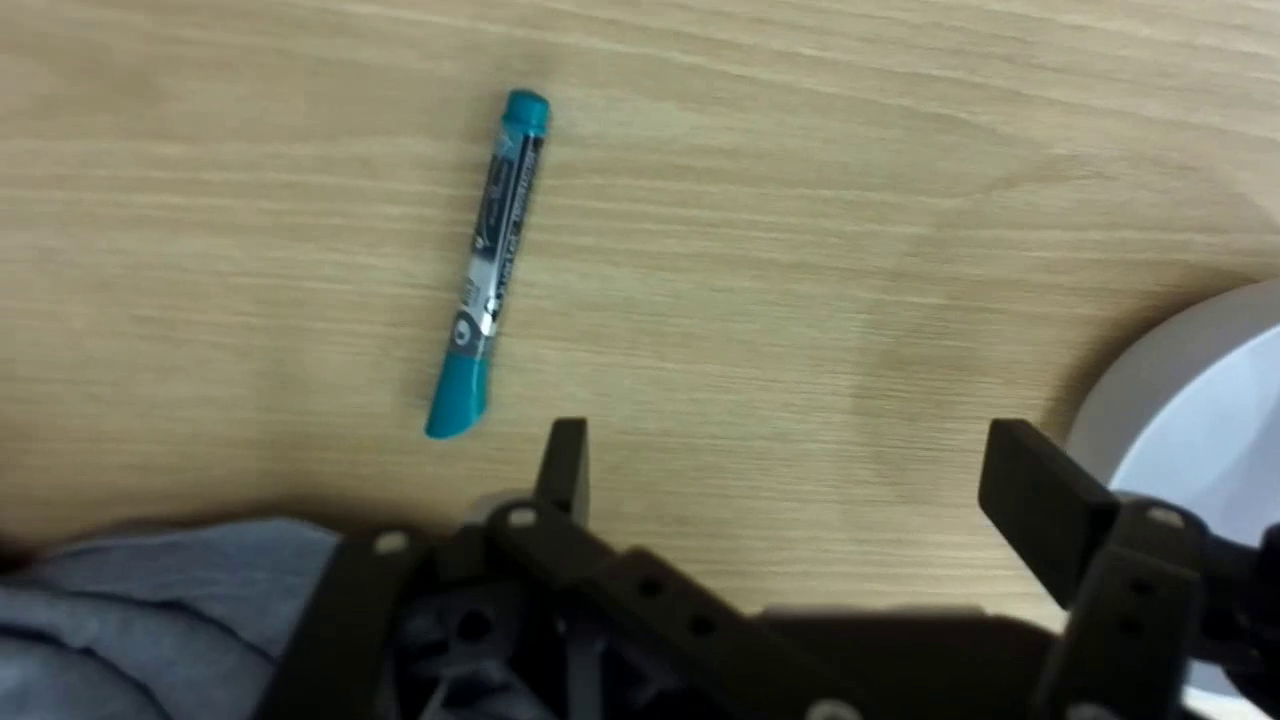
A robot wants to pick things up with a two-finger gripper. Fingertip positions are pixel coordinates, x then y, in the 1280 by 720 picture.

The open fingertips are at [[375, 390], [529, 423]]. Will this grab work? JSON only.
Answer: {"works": false, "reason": "off_balance"}

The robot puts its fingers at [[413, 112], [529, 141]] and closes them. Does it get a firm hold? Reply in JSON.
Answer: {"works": false, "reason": "finger_hits_object"}

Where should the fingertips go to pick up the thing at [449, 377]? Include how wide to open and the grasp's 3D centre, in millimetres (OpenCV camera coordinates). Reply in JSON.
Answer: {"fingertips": [[440, 258], [538, 287]], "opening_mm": 37, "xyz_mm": [-58, -34, 274]}

